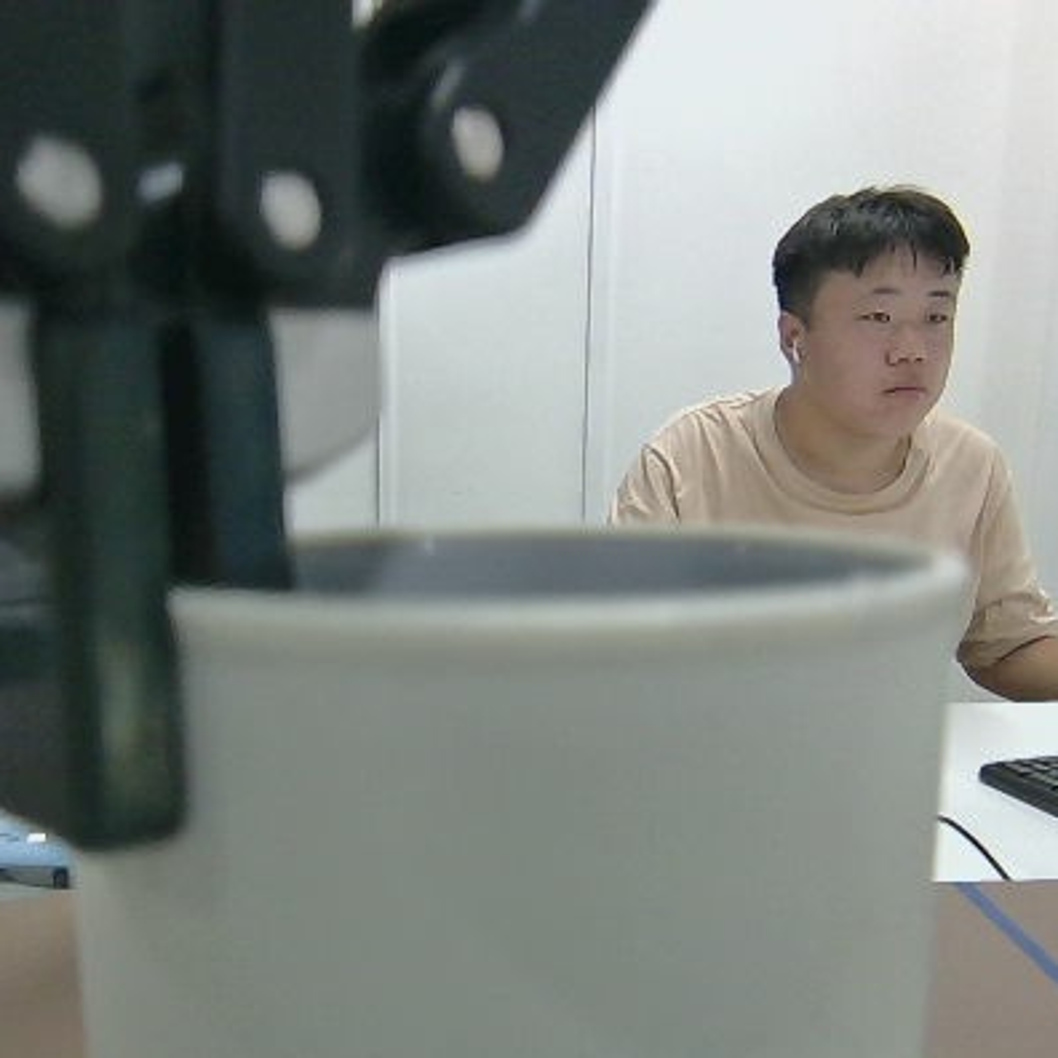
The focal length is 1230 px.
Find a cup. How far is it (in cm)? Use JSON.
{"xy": [516, 973], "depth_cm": 11.6}
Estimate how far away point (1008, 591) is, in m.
1.509
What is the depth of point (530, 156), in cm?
12.4
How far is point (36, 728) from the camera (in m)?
0.112
